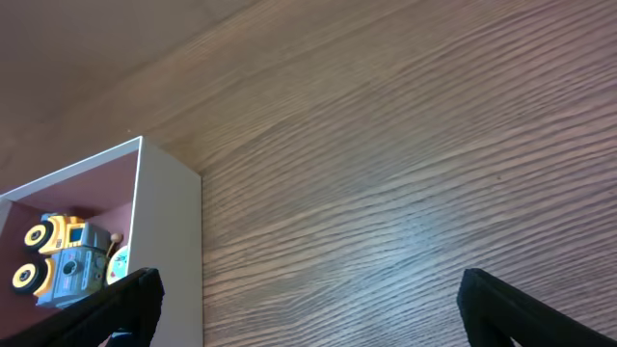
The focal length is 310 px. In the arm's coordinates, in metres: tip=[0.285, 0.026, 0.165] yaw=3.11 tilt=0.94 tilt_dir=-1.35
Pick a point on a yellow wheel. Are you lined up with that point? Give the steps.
Yellow wheel: pixel (40, 234)
Spot straight below the gripper: (379, 314)
Gap right in the image ~ -0.343 m
Gap up in the image ~ 0.076 m
Image right, in the arm's axes = (cos(yaw), sin(yaw)) = (cos(3.11), sin(3.11)) = (-1.000, 0.032)
Image up, in the arm's axes = (-sin(yaw), cos(yaw)) = (-0.032, -1.000)
Move = gap right * image right + gap up * image up = -0.343 * (-1.000, 0.032) + 0.076 * (-0.032, -1.000) = (0.341, -0.087) m
New position = tip + move = (0.285, 0.026) + (0.341, -0.087) = (0.626, -0.061) m
Length of the move = sqrt(0.341**2 + (-0.087)**2) = 0.352 m
Lined up (within 0.02 m)? 0.352 >= 0.02, so no
